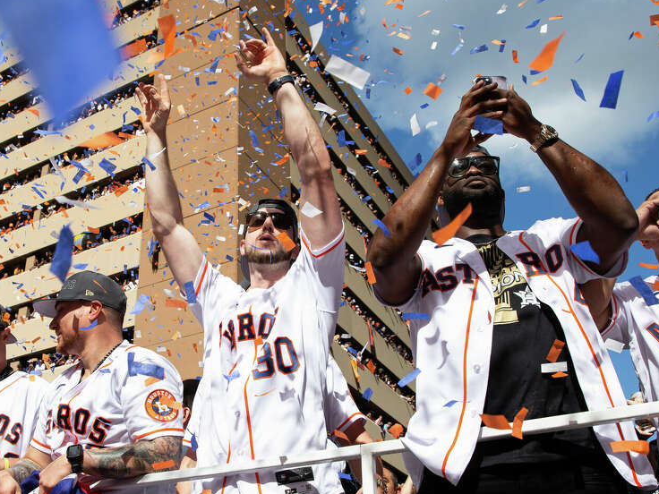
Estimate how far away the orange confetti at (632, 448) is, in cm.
176.2
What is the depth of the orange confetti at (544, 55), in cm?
248.4
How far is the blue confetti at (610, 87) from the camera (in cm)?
245.5
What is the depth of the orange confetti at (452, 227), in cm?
229.3
